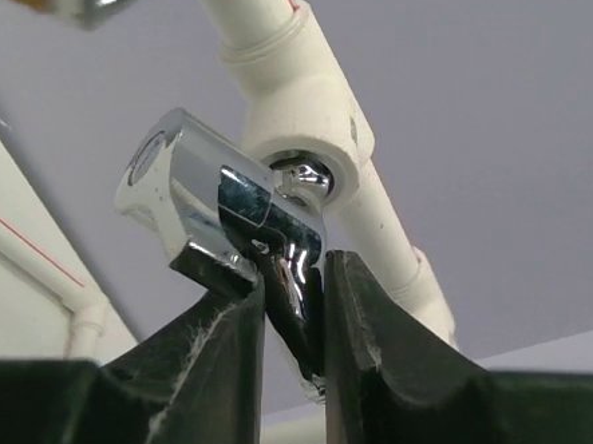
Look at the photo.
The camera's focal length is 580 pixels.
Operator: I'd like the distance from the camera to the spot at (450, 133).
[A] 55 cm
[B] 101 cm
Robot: A
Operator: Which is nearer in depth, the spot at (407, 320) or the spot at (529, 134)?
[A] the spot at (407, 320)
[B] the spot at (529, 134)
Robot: A
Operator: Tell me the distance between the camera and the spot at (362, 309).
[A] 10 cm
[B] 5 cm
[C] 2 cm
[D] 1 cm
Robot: A
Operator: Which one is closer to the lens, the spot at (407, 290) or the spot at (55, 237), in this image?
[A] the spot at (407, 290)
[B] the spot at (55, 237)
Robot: A
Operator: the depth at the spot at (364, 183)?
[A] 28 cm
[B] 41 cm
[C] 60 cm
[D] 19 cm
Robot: D
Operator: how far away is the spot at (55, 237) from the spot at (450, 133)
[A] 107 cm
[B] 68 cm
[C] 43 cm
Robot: C
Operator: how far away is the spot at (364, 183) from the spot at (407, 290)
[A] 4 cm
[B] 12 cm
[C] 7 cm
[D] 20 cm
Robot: C
